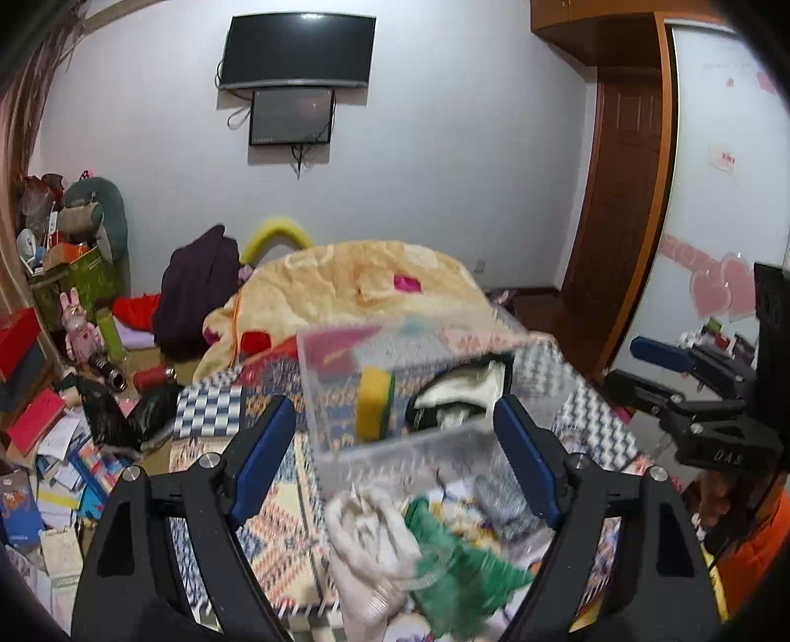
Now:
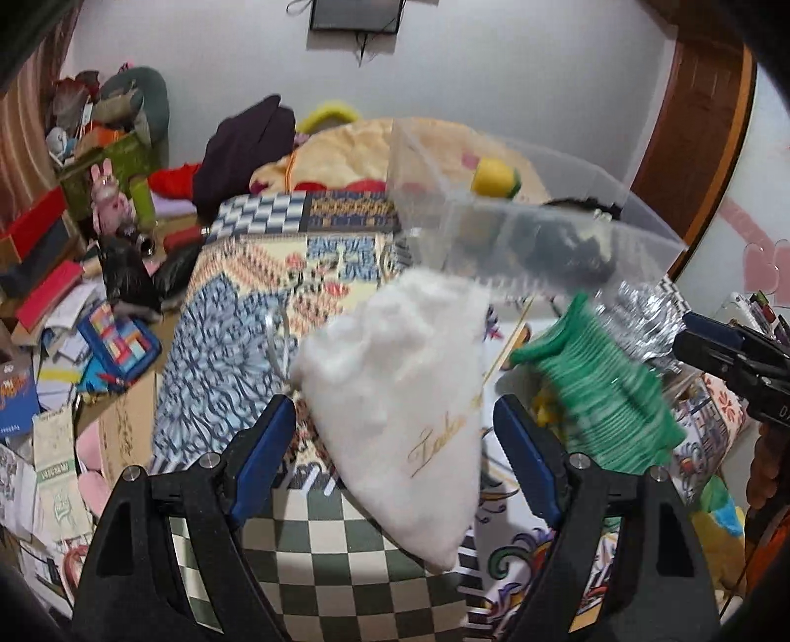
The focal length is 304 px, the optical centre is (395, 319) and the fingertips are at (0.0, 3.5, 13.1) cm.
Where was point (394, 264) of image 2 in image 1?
[309, 464]
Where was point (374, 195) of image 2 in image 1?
[294, 386]
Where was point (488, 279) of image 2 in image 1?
[380, 467]
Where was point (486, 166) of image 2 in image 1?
[365, 387]
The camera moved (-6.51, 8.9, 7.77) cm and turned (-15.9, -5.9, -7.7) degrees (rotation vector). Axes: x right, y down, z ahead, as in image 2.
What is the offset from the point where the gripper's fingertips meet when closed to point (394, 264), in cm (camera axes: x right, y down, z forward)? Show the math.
In image 1: (309, 464)
Lens distortion: too large to triangulate
Depth ≈ 21.1 cm
Right of the camera = (x - centre x) × depth / focal length = (394 - 395) × 21.1 / 304 = -0.1 cm
Down from the camera = (y - centre y) × depth / focal length = (264 - 319) × 21.1 / 304 = -3.8 cm
From the fingertips = (right, down, depth) - fingertips = (-0.1, -3.8, 21.1) - (0.0, 3.5, 13.1) = (-0.1, -7.3, 8.0) cm
Between the fingers? no
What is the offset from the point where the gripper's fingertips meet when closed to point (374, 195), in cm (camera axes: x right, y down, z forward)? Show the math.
In image 1: (294, 386)
Lens distortion: too large to triangulate
Depth ≈ 28.0 cm
Right of the camera ≈ -2.1 cm
Down from the camera ≈ -12.1 cm
From the fingertips = (right, down, depth) - fingertips = (-2.1, -12.1, 28.0) - (0.0, 3.5, 13.1) = (-2.1, -15.6, 14.9) cm
Between the fingers? no
